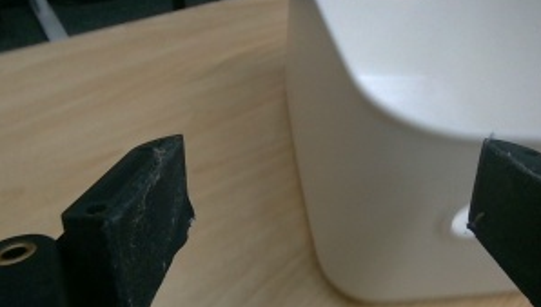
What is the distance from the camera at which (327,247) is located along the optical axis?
22.5 centimetres

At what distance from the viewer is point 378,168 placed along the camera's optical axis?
16.3 cm

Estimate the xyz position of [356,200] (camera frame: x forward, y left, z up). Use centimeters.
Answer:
(18.2, -4.1, -2.2)

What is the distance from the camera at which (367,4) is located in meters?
0.355

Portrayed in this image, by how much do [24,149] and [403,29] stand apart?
0.345 metres

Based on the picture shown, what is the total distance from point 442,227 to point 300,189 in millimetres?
137

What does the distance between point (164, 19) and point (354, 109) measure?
0.387 meters

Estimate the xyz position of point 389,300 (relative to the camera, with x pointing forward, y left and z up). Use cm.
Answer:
(22.5, -6.9, -8.5)

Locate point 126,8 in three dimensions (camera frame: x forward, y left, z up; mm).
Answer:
(1774, 635, 643)

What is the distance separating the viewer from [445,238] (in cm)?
17.9

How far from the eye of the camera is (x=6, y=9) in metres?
1.717

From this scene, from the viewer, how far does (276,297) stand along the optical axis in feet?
0.785

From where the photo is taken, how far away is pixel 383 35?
0.374 m

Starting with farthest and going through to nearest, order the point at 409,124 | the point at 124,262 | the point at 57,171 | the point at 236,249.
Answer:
the point at 57,171 > the point at 236,249 > the point at 409,124 > the point at 124,262

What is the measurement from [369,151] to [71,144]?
0.258 m

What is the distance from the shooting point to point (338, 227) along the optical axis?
0.206 metres

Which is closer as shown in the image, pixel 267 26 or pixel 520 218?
pixel 520 218

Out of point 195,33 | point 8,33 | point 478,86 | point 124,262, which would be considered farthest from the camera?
point 8,33

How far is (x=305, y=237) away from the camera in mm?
268

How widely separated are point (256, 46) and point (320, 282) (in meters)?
0.288

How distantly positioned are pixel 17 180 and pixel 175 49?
207 mm

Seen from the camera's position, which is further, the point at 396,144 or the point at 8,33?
the point at 8,33

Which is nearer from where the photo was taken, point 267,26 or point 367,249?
point 367,249
